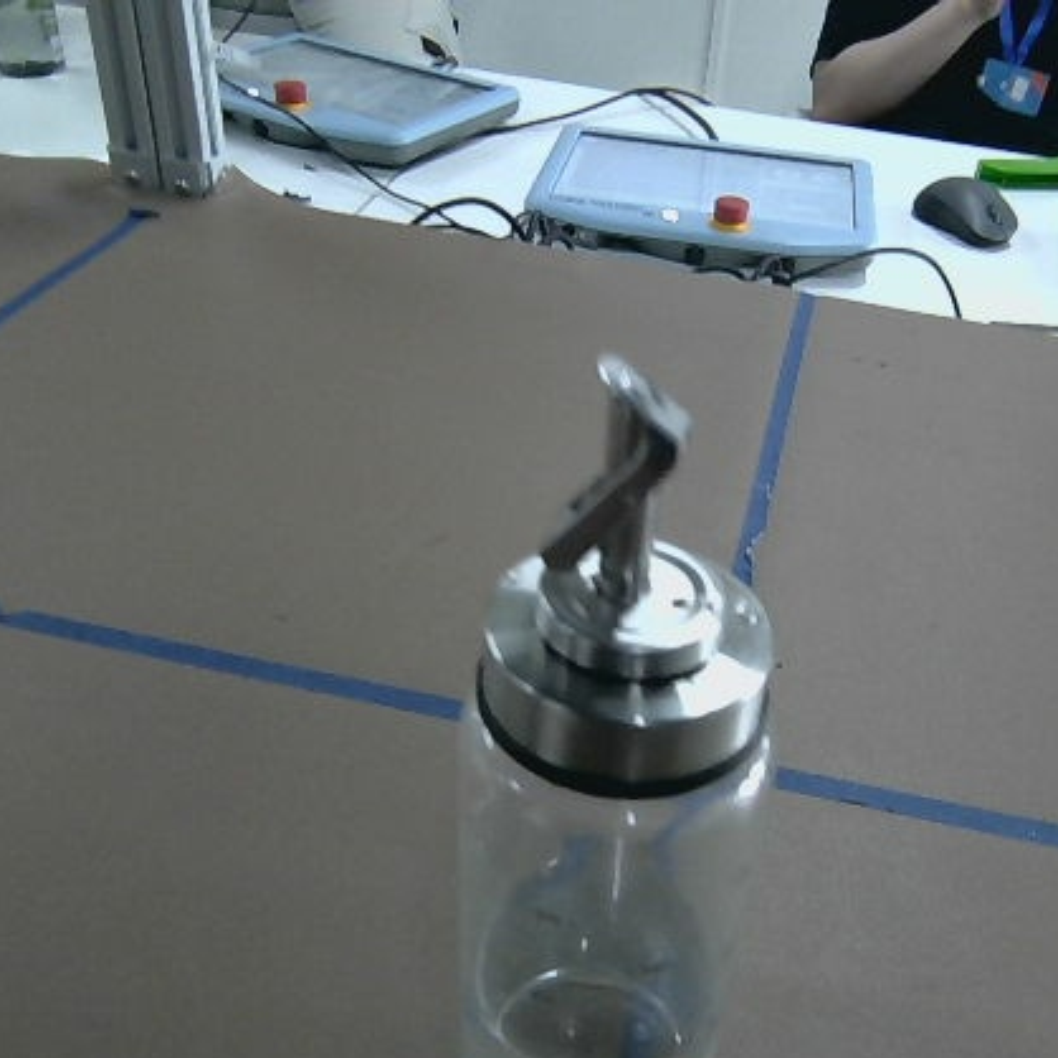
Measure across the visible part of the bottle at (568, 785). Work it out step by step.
True span: about 5.6 cm
Endpoints: (459, 785), (765, 785)
Span in pixels = 765 - 459 = 306 px
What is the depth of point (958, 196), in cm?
108.8
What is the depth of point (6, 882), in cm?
34.3
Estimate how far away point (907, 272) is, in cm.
99.7
